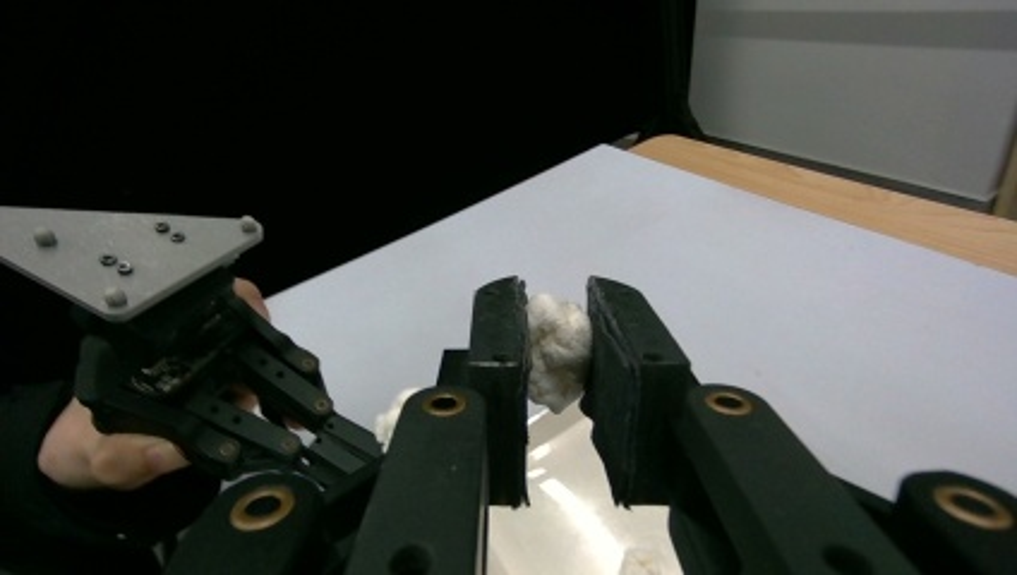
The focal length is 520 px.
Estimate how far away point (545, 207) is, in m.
0.561
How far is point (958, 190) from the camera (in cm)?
129.9
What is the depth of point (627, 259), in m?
0.446
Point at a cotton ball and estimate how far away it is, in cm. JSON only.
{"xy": [555, 317], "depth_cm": 9.6}
